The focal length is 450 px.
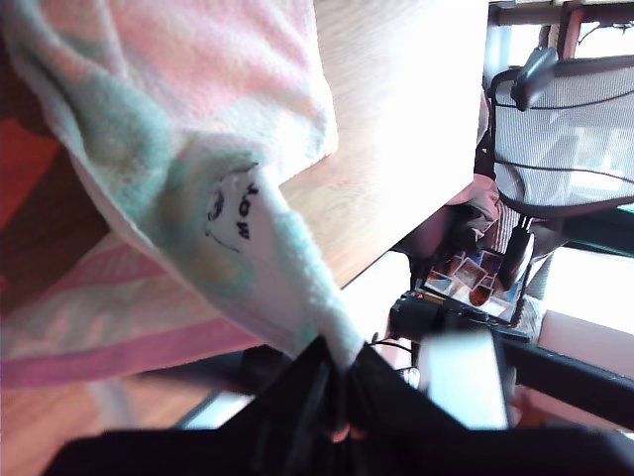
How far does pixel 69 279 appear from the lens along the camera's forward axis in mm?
255

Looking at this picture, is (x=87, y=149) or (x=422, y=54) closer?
(x=87, y=149)

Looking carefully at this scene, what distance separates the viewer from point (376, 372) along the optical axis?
0.10 metres

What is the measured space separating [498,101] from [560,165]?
278 mm

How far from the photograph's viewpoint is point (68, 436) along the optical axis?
0.28 m

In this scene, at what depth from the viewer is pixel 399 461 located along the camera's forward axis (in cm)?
6.5

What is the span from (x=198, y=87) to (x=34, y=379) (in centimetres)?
20.1

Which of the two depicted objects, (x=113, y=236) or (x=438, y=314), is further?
(x=438, y=314)

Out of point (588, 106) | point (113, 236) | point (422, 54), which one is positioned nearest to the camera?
point (113, 236)

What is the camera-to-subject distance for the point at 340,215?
1.548ft

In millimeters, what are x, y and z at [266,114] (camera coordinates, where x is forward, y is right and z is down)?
(352, -45, -101)

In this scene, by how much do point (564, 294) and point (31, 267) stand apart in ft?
9.80

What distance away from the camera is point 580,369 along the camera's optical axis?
1.488 feet

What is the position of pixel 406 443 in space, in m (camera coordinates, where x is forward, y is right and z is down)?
(0.061, 0.011, 0.027)

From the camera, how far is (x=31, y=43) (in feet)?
0.70

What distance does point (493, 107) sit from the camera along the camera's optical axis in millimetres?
1429

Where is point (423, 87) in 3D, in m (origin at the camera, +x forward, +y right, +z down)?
(0.555, 0.123, -0.192)

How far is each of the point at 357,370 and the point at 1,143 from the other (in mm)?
213

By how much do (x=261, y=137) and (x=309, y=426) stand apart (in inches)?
11.66

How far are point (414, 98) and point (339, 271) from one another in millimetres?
230

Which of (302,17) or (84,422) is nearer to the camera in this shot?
(84,422)

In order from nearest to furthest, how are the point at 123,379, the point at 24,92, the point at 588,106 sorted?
the point at 24,92 → the point at 123,379 → the point at 588,106

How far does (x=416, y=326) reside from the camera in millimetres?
595
